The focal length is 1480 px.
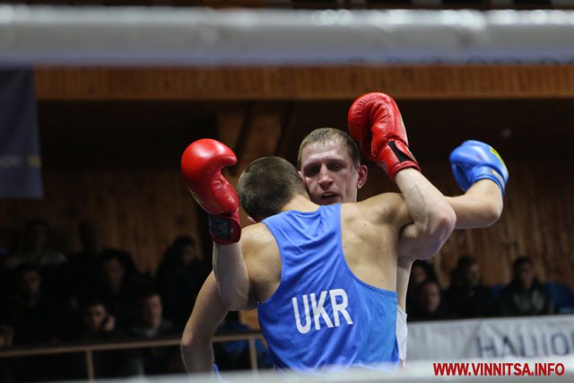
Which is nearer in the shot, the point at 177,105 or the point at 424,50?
the point at 424,50

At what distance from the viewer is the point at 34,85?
9635 mm

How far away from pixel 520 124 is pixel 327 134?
9245mm

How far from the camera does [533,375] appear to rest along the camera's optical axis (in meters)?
1.59

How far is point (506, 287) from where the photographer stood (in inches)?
473

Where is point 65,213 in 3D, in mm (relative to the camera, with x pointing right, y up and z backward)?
(-2033, -206, -13641)

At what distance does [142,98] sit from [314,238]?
6858mm

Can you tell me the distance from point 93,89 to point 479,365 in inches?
313

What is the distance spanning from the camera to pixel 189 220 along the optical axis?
46.6 feet

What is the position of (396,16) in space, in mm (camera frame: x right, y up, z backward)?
(130, 207, -1757)

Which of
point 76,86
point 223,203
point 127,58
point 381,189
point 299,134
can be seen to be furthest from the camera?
point 381,189

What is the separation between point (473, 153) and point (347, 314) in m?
0.83

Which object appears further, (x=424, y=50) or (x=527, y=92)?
(x=527, y=92)

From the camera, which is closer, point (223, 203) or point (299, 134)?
point (223, 203)

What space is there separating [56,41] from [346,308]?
1.93 m

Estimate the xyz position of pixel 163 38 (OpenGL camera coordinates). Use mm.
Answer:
(-137, 171, -1652)

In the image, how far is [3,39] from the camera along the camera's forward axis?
1547 mm

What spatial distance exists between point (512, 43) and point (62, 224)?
1205 centimetres

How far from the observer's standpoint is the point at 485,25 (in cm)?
176

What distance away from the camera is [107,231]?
13.7 metres

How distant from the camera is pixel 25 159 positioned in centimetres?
902

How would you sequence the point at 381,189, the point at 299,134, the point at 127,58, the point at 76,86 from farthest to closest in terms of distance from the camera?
1. the point at 381,189
2. the point at 299,134
3. the point at 76,86
4. the point at 127,58

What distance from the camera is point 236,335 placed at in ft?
30.5
